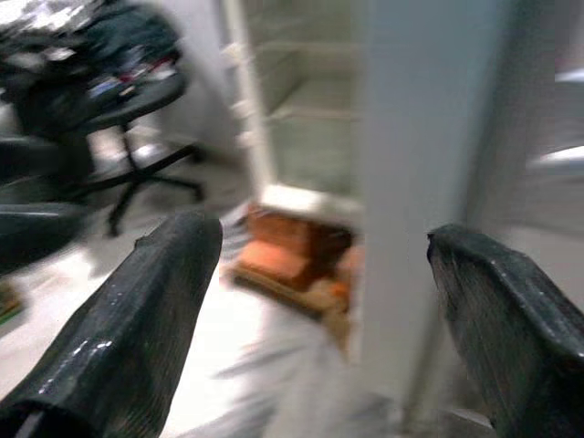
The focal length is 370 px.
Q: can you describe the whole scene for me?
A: two black gripper fingers reach in from the bottom corners over a pale floor with some greyish sheeting on it. behind them is a light-coloured shelf unit with reddish-orange objects at its base, and a black swivel chair piled with stuff stands at the back left. the whole shot is pretty blurry.
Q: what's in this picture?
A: a blurry indoor view between two dark gripper fingers, with a cluttered black swivel chair on the left and a pale shelf unit with reddish-orange things under it.
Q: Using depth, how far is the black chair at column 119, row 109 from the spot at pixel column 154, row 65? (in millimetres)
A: 209 mm
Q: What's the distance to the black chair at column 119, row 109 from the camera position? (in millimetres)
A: 1090 mm
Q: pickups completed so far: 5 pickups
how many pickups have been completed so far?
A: 5 pickups have been completed so far.
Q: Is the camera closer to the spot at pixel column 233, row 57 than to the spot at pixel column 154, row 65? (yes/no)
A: yes
